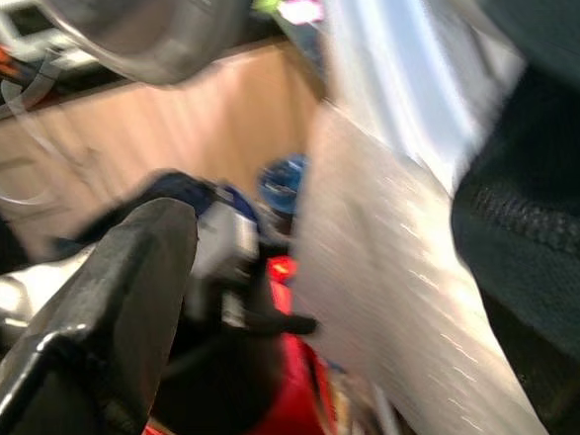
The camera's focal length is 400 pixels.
### Estimate depth: the garment @ [528, 226]. Report lengths in mm. Roughly is fine. Write numbers in words.
sixty-one millimetres

### Estimate depth: the point at [237, 232]. Report lengths in mm. Roughly is fine. Write numbers in words.
two hundred eighty-six millimetres

### Estimate depth: the point at [383, 143]. Report lengths in mm. Roughly is fine. Write numbers in words.
two hundred four millimetres

